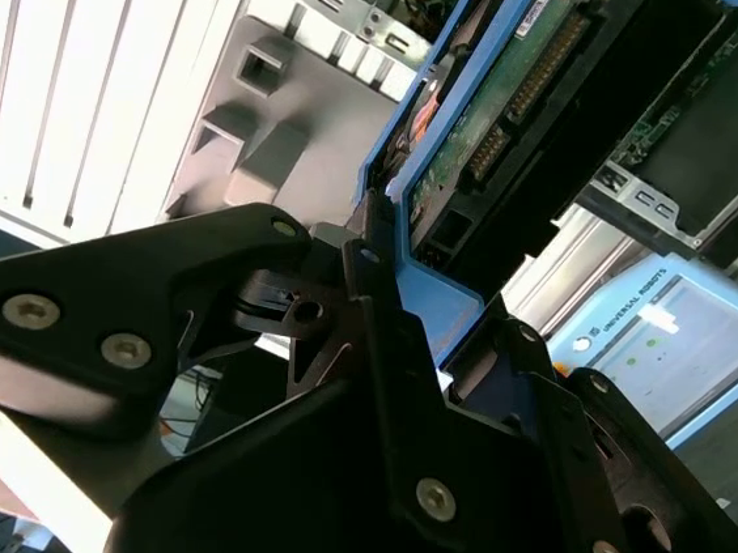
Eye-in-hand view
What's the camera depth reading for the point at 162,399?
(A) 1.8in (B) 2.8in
(B) 2.8in

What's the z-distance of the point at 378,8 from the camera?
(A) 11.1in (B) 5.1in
(A) 11.1in

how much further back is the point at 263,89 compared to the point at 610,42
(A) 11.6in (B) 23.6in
(A) 11.6in

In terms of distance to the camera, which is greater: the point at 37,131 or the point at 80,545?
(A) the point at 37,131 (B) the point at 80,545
(A) the point at 37,131

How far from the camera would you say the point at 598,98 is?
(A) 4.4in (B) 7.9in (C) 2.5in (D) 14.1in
(A) 4.4in

